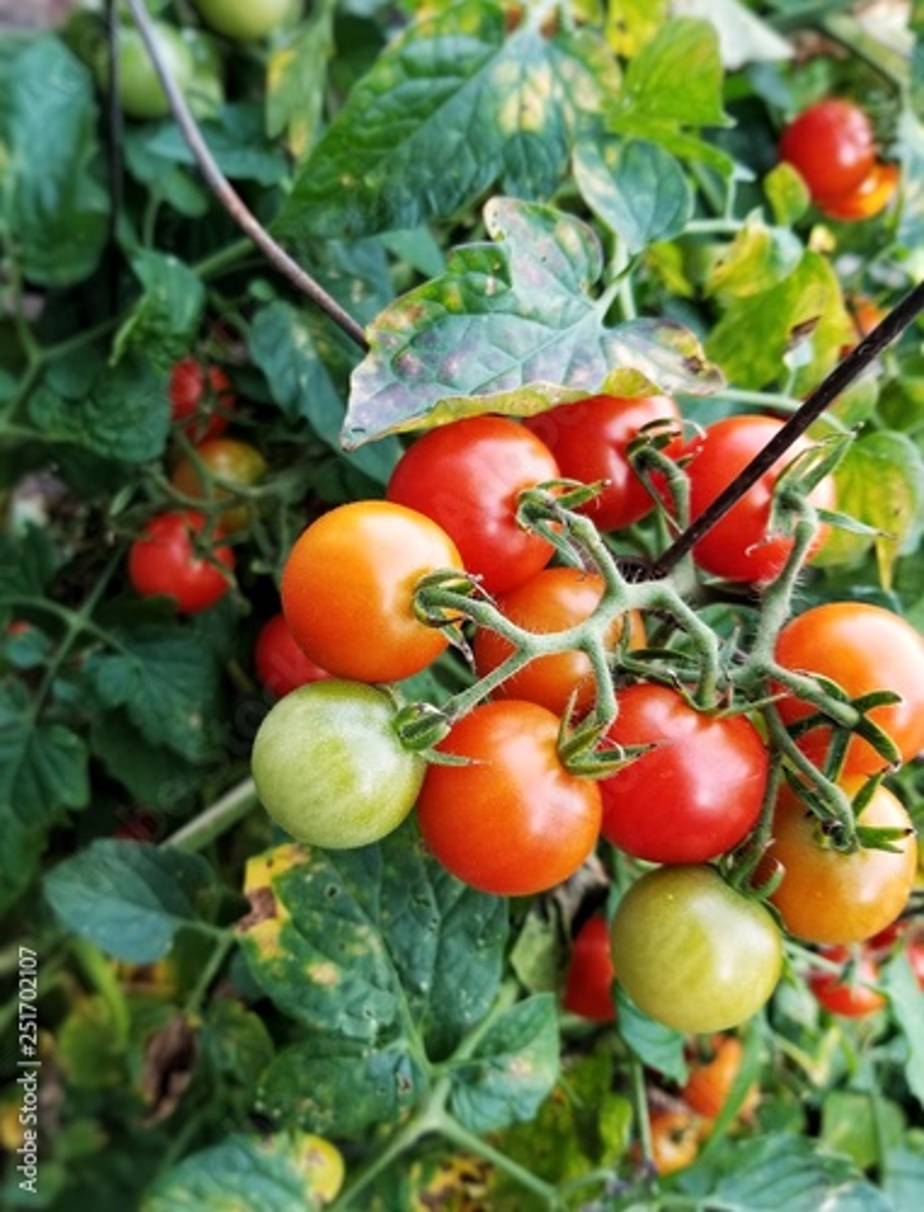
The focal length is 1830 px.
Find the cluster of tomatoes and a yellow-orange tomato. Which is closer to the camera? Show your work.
Cluster of tomatoes: at (840, 161), depth ≈ 46.2 cm
Yellow-orange tomato: at (546, 619), depth ≈ 29.7 cm
Comparison: 29.7 < 46.2
Closer to the camera: yellow-orange tomato
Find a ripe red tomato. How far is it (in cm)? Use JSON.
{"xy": [508, 803], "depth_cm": 28.5}
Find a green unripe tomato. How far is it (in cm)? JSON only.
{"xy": [335, 764], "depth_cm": 27.7}
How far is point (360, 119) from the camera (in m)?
0.362
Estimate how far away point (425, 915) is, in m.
0.349
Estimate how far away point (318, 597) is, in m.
0.282
